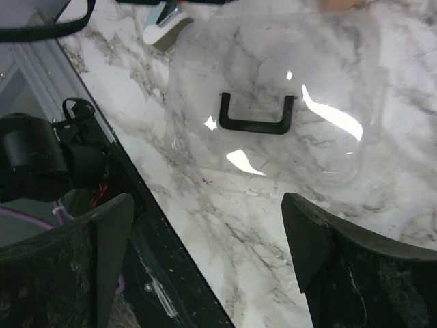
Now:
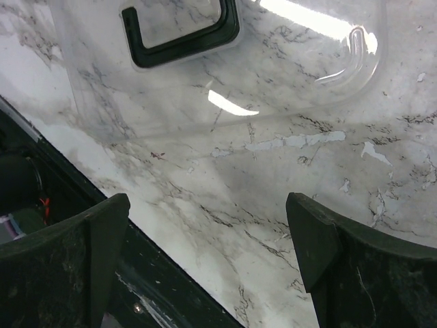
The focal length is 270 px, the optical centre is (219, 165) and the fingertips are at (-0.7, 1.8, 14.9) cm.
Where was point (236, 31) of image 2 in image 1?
[287, 132]
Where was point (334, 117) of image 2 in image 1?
[326, 193]
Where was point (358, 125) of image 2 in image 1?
[338, 202]
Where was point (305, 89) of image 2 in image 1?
[314, 173]
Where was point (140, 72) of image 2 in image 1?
[218, 129]
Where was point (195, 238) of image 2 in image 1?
[214, 244]
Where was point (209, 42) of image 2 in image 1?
[270, 132]
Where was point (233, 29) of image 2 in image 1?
[286, 131]
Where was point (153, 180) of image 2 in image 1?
[197, 197]
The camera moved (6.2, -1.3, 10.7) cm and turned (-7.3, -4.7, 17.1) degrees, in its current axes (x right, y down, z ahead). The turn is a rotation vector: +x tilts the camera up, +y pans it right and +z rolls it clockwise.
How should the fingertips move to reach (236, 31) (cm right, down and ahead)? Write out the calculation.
Match in image 1: (287, 132)
Lens distortion: small
Corrected for the turn = (287, 132) rotated by (7.3, 4.7, -17.1) degrees = (294, 72)
Parallax in x = 294 - 236 = 58 px
Pixels from centre = 294 - 219 = 75 px
Depth = (focal length * move right - pixels from centre * move ahead) / parallax = (270 * 6.2 - 75 * 10.7) / 58 = (1674 - 802.5) / 58 = 871.5 / 58 = 15.0 cm
Right of the camera = (x - centre x) * depth / focal length = (236 - 219) * 15.0 / 270 = 0.9 cm
Down from the camera = (y - centre y) * depth / focal length = (31 - 165) * 15.0 / 270 = -7.4 cm
From the fingertips = (right, down, depth) - fingertips = (0.9, -7.4, 15.0) - (-0.7, 1.8, 14.9) = (1.6, -9.2, 0.1) cm
Would the fingertips close on that exact spot? no
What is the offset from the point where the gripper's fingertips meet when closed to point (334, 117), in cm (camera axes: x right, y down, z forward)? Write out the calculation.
Match in image 1: (326, 193)
Lens distortion: small
Corrected for the turn = (326, 193) rotated by (7.3, 4.7, -17.1) degrees = (351, 122)
Parallax in x = 351 - 334 = 17 px
Pixels from centre = 351 - 219 = 132 px
Depth = (focal length * move right - pixels from centre * move ahead) / parallax = (270 * 6.2 - 132 * 10.7) / 17 = (1674 - 1412.4) / 17 = 261.6 / 17 = 15.4 cm
Right of the camera = (x - centre x) * depth / focal length = (334 - 219) * 15.4 / 270 = 6.6 cm
Down from the camera = (y - centre y) * depth / focal length = (117 - 165) * 15.4 / 270 = -2.7 cm
From the fingertips = (right, down, depth) - fingertips = (6.6, -2.7, 15.4) - (-0.7, 1.8, 14.9) = (7.3, -4.5, 0.5) cm
Would the fingertips close on that exact spot? no
